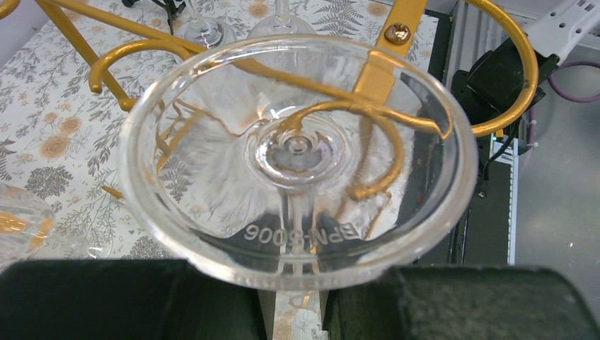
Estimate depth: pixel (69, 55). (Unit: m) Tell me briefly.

Pixel (69, 55) sits 0.54m from the camera.

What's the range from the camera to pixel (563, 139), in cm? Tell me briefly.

Looking through the camera, pixel (563, 139) is about 50cm away.

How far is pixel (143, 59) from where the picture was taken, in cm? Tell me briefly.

Relative to the camera, pixel (143, 59) sits at a depth of 54cm.

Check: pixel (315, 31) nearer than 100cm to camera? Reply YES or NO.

YES.

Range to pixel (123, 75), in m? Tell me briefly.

From the lens, pixel (123, 75) is about 0.52m away.

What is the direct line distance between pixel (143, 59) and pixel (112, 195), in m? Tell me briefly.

Pixel (143, 59) and pixel (112, 195) are 0.26m apart.

